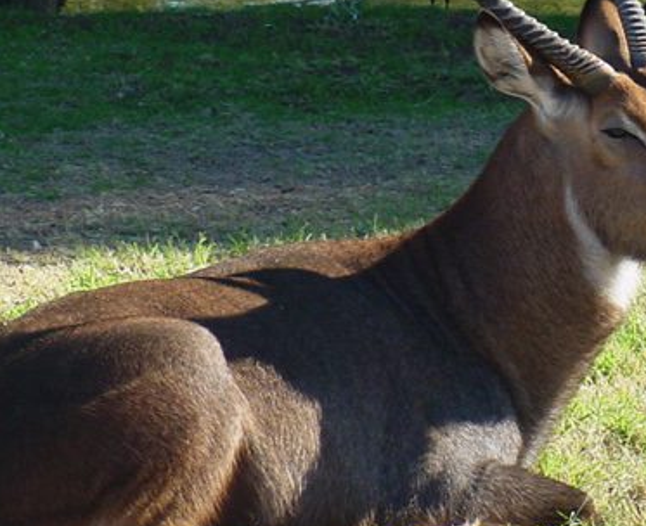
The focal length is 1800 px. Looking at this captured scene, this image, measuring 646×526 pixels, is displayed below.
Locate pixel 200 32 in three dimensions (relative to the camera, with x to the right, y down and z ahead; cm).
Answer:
(-79, -149, 1164)

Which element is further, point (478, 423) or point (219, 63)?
point (219, 63)

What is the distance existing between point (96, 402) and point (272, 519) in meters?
0.59

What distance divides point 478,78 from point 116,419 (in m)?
6.27

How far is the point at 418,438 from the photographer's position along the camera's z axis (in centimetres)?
480

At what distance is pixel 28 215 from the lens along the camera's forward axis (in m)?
7.83

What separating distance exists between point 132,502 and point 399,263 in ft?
4.08

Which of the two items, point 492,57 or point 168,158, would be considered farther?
point 168,158

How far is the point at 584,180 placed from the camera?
16.4ft

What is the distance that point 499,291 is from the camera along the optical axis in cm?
511

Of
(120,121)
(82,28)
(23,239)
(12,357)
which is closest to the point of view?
(12,357)

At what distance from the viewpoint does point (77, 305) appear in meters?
4.88

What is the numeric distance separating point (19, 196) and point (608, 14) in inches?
136

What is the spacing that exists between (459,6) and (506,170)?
825 centimetres

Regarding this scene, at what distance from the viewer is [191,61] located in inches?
424

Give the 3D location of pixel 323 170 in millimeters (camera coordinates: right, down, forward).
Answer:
(0, -439, 8528)

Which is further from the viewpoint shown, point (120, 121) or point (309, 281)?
point (120, 121)

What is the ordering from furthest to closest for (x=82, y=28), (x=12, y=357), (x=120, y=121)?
(x=82, y=28) > (x=120, y=121) > (x=12, y=357)

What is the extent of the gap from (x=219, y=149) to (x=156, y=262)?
196 centimetres

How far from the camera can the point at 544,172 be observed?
16.6ft

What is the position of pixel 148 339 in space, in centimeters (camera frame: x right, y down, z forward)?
(-44, 19, 450)

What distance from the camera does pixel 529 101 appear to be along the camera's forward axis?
4976 mm

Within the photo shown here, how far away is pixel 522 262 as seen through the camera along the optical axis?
5.10m
